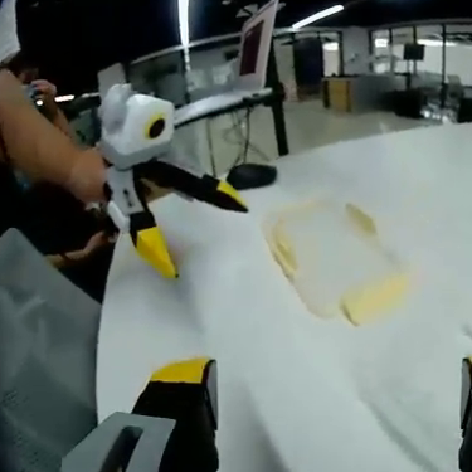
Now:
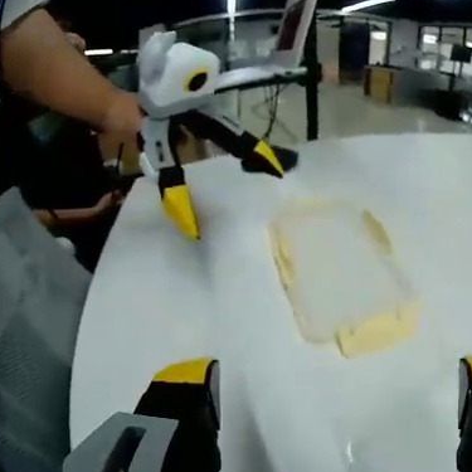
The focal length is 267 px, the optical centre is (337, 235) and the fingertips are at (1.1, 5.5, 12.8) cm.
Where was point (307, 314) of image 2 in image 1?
[312, 294]
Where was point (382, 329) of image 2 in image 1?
[380, 297]
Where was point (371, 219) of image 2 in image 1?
[355, 211]
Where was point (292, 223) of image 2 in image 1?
[283, 226]
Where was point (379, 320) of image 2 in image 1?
[376, 290]
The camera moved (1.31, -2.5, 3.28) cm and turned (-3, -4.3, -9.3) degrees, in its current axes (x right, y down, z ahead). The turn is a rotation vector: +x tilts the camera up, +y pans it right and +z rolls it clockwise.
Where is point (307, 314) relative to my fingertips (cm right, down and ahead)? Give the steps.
Same point in image 1: (312, 294)
Lens distortion: small
Without the rotation = (312, 294) rotated by (3, 4.3, 9.3) degrees = (324, 276)
Shift in y = 276 − 314 = -38 px
Pixels from centre = 276 − 235 = 41 px
Depth = (focal length × move down − pixels from centre × move ahead) / shift = (267 × (-2.5) − 41 × 3.28) / (-38) = (-667.5 − 134.48) / (-38) = -801.98 / (-38) = 21.1 cm
Right of the camera ≈ -2.5 cm
Down from the camera ≈ 6.5 cm
From the fingertips = (right, down, depth) − fingertips = (-2.5, 6.5, 21.1) − (1.1, 5.5, 12.8) = (-3.6, 1.0, 8.3) cm
Between the fingers? no
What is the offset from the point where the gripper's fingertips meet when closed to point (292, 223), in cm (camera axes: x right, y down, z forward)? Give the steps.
Same point in image 1: (283, 226)
Lens distortion: small
Without the rotation = (283, 226) rotated by (3, 4.3, 9.3) degrees = (307, 205)
Shift in y = 205 − 223 = -18 px
Pixels from centre = 205 − 235 = -30 px
Depth = (focal length × move down − pixels from centre × move ahead) / shift = (267 × (-2.5) − (-30) × 3.28) / (-18) = (-667.5 − (-98.4)) / (-18) = -569.1 / (-18) = 31.6 cm
Right of the camera = (x − centre x) × depth / focal length = (292 − 337) × 31.6 / 267 = -5.3 cm
Down from the camera = (y − centre y) × depth / focal length = (223 − 235) × 31.6 / 267 = -1.4 cm
From the fingertips = (right, down, depth) − fingertips = (-5.3, -1.4, 31.6) − (1.1, 5.5, 12.8) = (-6.4, -6.9, 18.8) cm
Between the fingers? no
